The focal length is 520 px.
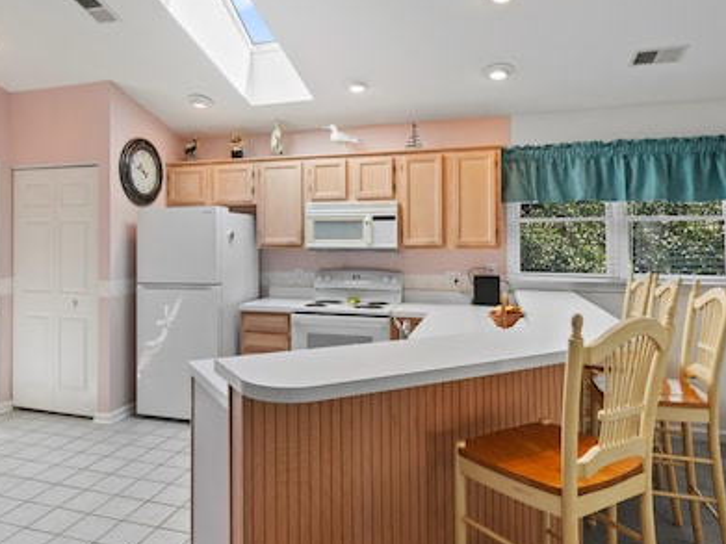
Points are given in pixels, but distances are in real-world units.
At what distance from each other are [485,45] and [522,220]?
1.54 m

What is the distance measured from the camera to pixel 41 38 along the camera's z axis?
3.20 m

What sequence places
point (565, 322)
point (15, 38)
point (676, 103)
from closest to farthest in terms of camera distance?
point (565, 322)
point (15, 38)
point (676, 103)

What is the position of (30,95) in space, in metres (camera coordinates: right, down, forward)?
(-2.72, -1.44, 3.89)

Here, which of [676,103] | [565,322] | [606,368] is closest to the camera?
[606,368]

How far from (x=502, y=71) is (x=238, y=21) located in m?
2.06

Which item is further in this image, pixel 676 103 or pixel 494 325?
pixel 676 103

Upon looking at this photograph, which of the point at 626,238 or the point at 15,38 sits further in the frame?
the point at 626,238

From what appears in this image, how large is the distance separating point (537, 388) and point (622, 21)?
2234mm

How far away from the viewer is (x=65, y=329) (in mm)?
3995

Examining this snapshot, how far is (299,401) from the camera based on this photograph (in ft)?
4.70

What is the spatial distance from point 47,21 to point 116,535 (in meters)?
3.04

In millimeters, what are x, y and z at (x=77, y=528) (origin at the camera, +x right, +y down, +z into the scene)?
(-1419, 1259, 2506)

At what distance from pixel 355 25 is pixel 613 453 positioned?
2.64 metres

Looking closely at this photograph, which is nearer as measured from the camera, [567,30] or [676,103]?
[567,30]

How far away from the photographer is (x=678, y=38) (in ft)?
10.2

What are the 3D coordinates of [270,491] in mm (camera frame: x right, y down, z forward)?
(-277, 632, 1521)

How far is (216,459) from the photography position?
1.69 meters

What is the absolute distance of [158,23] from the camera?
10.1ft

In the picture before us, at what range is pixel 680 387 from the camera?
8.21ft

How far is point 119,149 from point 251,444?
3257 mm

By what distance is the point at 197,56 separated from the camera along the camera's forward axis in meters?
3.49

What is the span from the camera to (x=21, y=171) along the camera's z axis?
397cm
